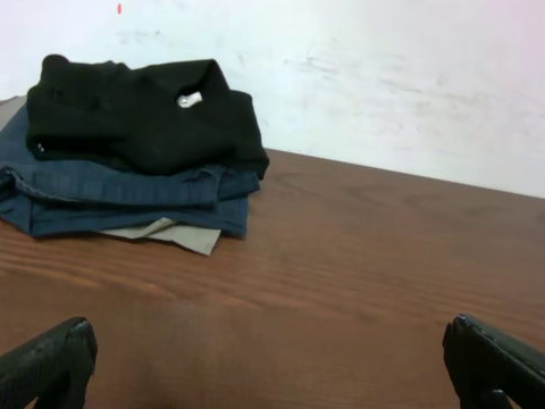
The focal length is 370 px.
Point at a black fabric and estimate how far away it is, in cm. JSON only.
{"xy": [108, 118], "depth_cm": 35.0}
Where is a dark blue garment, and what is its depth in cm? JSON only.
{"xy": [56, 197], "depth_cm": 30.8}
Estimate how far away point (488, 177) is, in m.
0.642
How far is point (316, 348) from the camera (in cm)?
29.7
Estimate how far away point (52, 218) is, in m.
0.327
